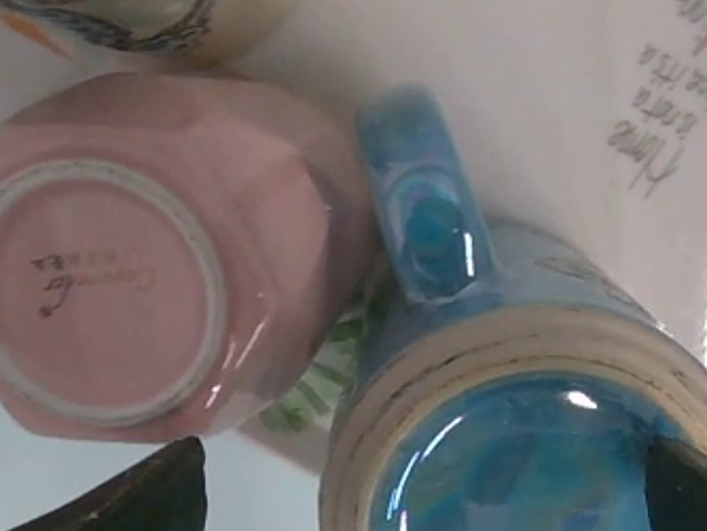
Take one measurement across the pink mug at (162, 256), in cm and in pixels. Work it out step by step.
Actual size ≈ 6.9 cm
Endpoints: (55, 96), (262, 407)
Size in pixels = √((262 − 55)² + (407 − 96)²) = 374 px
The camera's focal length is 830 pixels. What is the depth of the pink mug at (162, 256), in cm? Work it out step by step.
Distance from the camera = focal length × actual size ÷ size in pixels = 830 × 6.9 ÷ 374 = 15.3 cm
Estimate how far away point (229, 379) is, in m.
0.151
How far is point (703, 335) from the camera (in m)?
0.264
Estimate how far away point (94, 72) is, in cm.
23.8
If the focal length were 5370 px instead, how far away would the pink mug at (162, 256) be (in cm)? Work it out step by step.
Distance from the camera = focal length × actual size ÷ size in pixels = 5370 × 6.9 ÷ 374 = 99.1 cm
